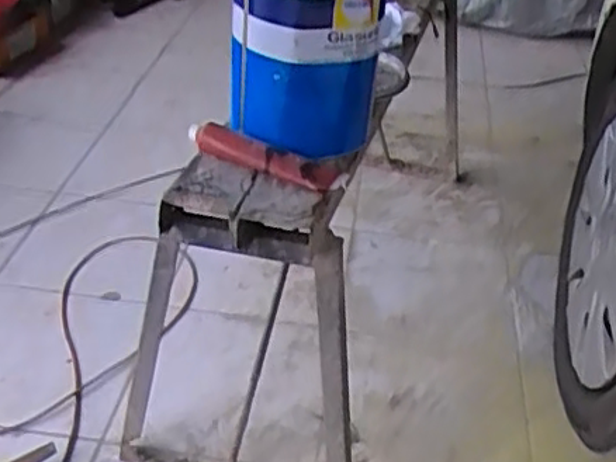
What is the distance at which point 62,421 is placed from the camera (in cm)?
119.2

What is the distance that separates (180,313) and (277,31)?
730 millimetres

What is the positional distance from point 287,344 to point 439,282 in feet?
1.117

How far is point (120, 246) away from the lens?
1623mm

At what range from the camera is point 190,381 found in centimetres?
132.4

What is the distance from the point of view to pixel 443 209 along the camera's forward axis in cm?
180.3

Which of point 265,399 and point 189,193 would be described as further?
point 265,399

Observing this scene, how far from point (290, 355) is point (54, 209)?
73.2 centimetres

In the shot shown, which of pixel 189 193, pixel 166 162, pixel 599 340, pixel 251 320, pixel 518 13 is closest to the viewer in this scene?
pixel 189 193

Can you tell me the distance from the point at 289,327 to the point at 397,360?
0.199 meters

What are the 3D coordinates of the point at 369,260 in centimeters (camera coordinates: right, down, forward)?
(12.1, 5.8, 158.6)

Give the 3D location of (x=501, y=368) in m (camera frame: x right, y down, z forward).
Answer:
(0.317, 0.226, 1.309)

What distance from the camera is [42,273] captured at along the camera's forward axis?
1535 millimetres

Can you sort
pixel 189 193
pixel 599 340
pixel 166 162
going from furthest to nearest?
1. pixel 166 162
2. pixel 599 340
3. pixel 189 193

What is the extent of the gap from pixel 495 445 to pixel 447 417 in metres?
0.092

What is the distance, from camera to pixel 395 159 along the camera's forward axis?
6.625 ft

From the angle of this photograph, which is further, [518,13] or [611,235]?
[518,13]

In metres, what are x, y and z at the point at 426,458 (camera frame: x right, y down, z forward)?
(0.174, 0.334, 1.170)

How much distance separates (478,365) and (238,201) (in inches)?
25.80

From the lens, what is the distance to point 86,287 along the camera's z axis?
1518 millimetres

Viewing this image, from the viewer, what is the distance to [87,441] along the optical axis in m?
1.151

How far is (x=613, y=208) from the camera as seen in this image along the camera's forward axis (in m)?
1.120

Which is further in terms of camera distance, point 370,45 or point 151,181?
point 151,181
